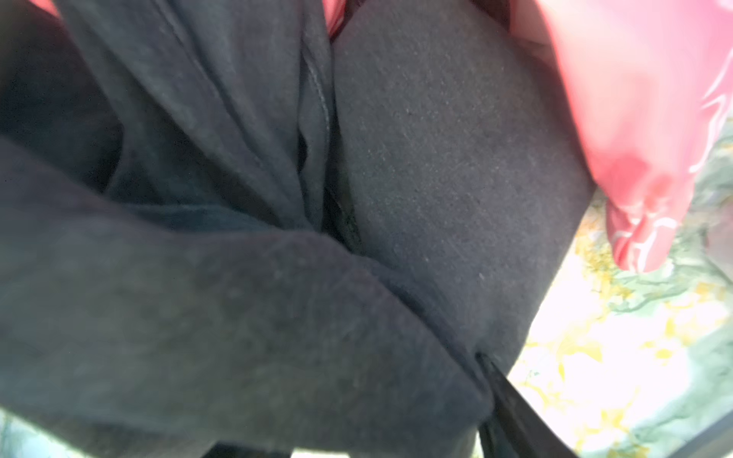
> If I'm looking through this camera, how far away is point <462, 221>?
3.6in
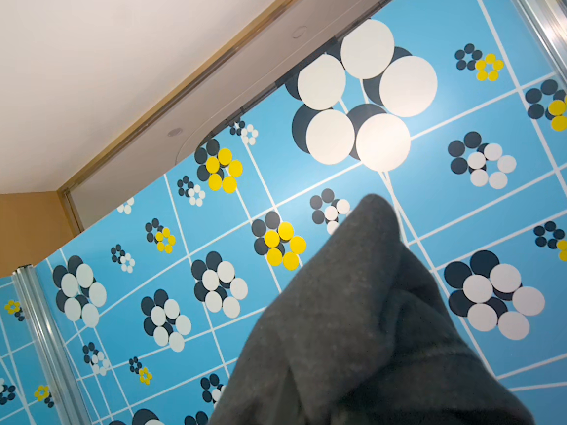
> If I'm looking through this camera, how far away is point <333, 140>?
22.7in
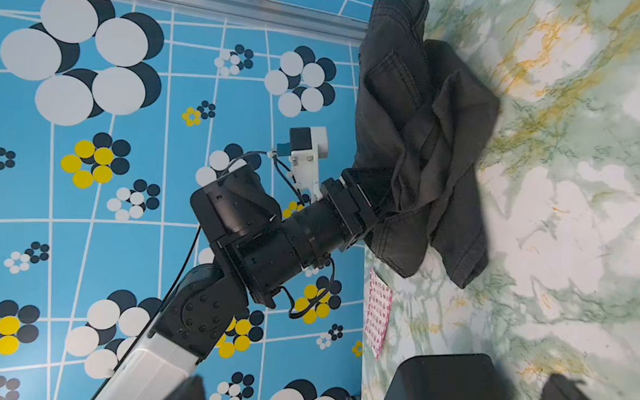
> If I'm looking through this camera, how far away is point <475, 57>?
15.1in
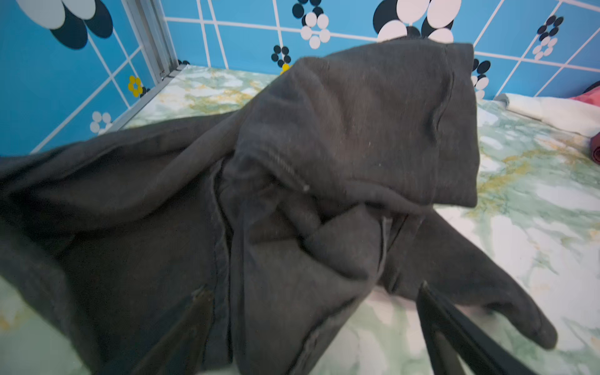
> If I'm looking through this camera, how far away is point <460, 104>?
6.1in
